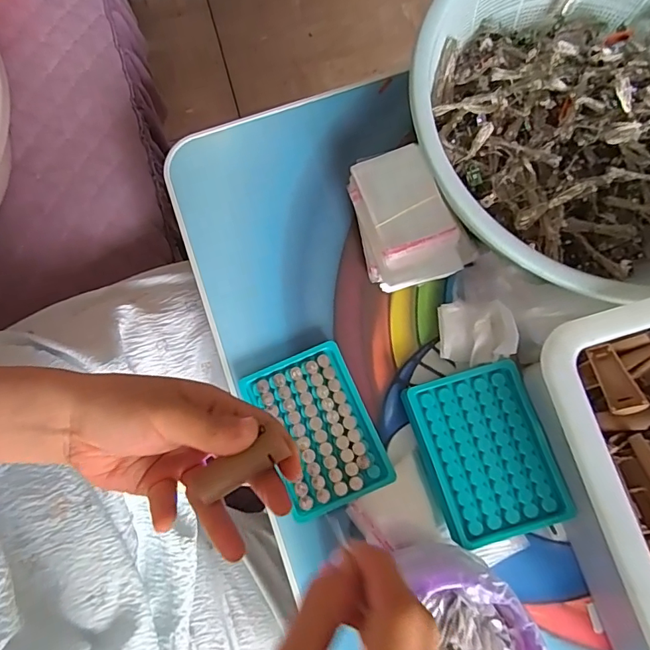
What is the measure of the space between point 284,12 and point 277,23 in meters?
0.028

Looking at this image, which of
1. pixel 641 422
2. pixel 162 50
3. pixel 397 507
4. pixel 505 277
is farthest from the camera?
pixel 162 50

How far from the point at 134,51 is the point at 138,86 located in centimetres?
5.8

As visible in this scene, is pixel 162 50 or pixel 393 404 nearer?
pixel 393 404

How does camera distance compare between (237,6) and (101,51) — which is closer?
(101,51)

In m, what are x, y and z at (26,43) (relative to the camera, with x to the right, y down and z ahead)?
(-0.354, -0.335, 0.494)

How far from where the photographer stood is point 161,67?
1004 millimetres

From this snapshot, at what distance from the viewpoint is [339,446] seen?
16.28 inches

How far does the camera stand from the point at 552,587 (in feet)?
1.423

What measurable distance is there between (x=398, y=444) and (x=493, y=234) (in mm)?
197

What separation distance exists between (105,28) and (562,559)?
746 mm

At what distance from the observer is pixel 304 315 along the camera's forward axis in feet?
1.470

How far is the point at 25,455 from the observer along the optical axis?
0.249m

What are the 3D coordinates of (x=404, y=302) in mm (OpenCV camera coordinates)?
(69, -21, 445)

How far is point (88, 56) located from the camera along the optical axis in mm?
520

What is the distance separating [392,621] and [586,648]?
0.354 m

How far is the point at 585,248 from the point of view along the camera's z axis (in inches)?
17.05

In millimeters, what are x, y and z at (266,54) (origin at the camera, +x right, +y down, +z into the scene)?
(-142, -632, 1053)

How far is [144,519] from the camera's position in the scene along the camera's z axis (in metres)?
0.397

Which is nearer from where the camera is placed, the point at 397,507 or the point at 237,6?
the point at 397,507

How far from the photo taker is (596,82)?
17.29 inches

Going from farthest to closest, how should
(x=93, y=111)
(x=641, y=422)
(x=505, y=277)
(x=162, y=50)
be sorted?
(x=162, y=50) → (x=93, y=111) → (x=505, y=277) → (x=641, y=422)

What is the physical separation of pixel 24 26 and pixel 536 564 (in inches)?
30.46
